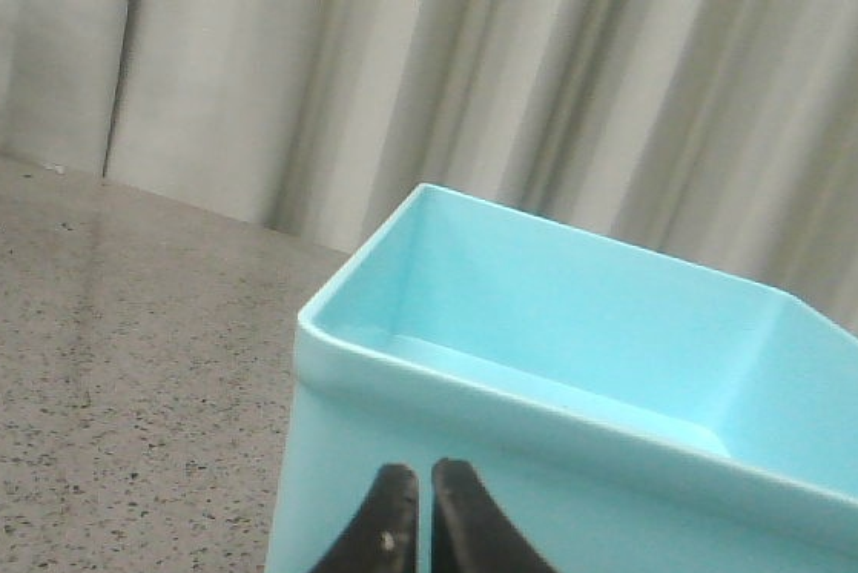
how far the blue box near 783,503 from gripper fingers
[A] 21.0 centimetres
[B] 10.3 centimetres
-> [B] 10.3 centimetres
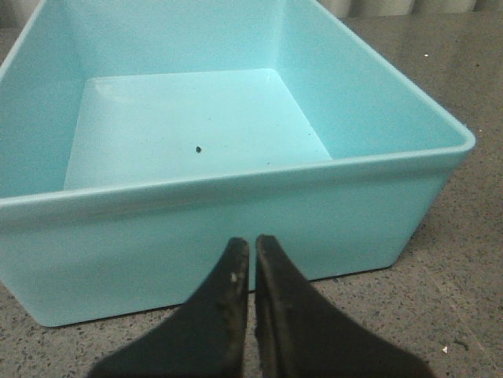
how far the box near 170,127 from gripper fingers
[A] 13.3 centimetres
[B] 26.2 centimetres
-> [B] 26.2 centimetres
